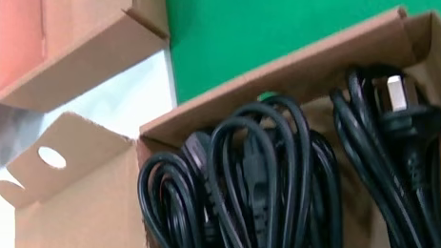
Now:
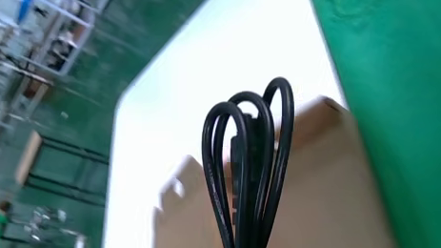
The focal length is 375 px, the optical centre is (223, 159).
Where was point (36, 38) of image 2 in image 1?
out of view
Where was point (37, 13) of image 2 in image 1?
out of view
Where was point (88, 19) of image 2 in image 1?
out of view
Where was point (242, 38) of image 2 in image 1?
out of view
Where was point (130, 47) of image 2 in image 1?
out of view
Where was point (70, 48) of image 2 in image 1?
out of view
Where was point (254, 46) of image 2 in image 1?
out of view
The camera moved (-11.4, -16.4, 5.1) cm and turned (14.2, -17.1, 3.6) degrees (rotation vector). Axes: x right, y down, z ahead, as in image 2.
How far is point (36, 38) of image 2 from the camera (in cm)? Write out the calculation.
In image 1: out of view, so can't triangulate
Estimated depth ≈ 359.2 cm
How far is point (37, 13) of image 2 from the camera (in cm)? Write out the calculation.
In image 1: out of view, so can't triangulate
Estimated depth ≈ 343.4 cm
